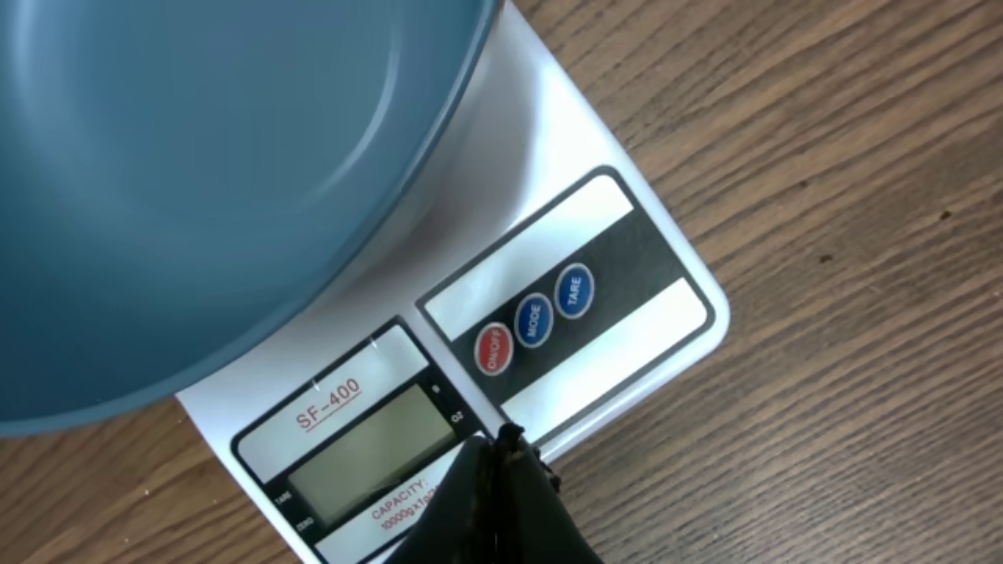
What gripper opening do I need for the display (centimetres)? Digits only.
2.2
What's the depth of the display in this frame (centimetres)? Digits only.
15.4
How long is the display please (centimetres)? Digits only.
5.0
How far from the camera would you say the white scale is (centimetres)? Digits only.
14.6
